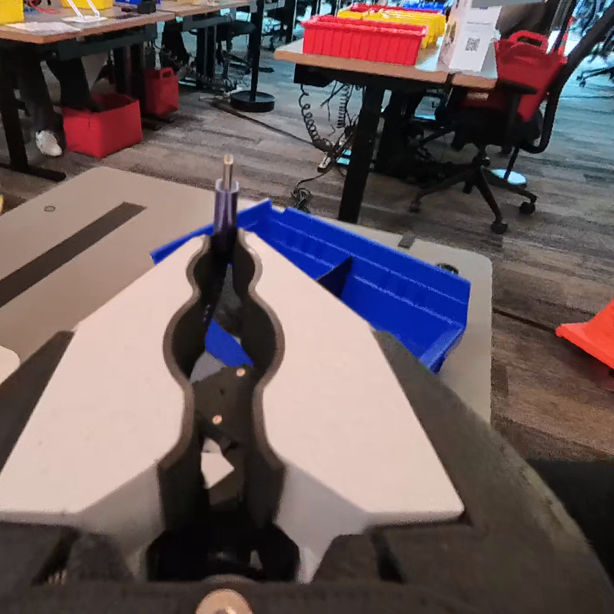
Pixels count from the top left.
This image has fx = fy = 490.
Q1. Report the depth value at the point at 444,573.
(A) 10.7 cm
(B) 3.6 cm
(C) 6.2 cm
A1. (C) 6.2 cm

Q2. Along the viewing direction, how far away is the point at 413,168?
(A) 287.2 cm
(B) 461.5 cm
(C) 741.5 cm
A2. (A) 287.2 cm

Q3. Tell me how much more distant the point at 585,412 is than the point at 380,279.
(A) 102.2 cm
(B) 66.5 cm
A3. (A) 102.2 cm

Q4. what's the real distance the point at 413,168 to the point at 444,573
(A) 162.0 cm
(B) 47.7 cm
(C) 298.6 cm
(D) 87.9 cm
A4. (C) 298.6 cm

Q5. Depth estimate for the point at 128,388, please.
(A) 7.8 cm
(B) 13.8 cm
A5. (A) 7.8 cm

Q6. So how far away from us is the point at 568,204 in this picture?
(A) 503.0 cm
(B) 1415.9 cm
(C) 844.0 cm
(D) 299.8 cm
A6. (D) 299.8 cm

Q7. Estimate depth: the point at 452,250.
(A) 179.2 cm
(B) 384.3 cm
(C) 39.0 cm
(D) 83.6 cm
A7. (D) 83.6 cm

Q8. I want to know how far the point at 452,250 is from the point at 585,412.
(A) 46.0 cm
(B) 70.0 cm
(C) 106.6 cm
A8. (C) 106.6 cm

